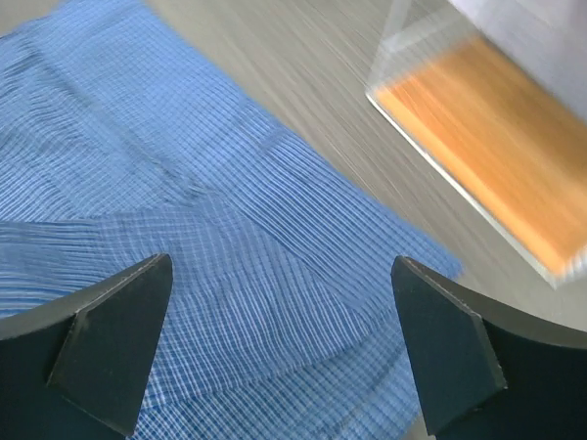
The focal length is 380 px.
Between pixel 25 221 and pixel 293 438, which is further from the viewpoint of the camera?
pixel 25 221

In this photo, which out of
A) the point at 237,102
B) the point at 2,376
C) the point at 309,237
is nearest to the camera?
the point at 2,376

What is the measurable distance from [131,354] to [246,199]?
30.4 cm

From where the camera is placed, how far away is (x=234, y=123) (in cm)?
44.6

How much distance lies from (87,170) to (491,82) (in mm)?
516

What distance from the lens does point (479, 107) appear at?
0.484 m

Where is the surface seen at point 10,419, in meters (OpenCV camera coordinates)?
(-0.050, 0.035, 0.066)

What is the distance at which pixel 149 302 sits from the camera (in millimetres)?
125

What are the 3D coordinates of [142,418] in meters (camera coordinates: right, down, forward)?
(-0.135, 0.177, 0.339)

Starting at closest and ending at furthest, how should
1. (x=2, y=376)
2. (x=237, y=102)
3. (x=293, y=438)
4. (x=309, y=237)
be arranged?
(x=2, y=376), (x=293, y=438), (x=309, y=237), (x=237, y=102)

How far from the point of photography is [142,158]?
0.427m

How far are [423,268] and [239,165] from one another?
12.74 inches

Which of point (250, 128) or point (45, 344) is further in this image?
point (250, 128)

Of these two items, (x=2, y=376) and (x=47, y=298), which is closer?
(x=2, y=376)

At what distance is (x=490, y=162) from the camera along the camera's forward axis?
0.452 meters

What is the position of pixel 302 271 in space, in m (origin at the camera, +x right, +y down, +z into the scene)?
(0.009, 0.051, 0.385)

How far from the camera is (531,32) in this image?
0.488m

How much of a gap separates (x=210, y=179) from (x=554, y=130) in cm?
42.4

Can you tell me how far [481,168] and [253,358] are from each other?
332 mm

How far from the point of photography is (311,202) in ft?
1.334

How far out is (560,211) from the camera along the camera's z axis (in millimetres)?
430

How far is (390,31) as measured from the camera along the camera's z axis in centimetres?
54.5

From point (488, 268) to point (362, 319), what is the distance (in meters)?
0.156
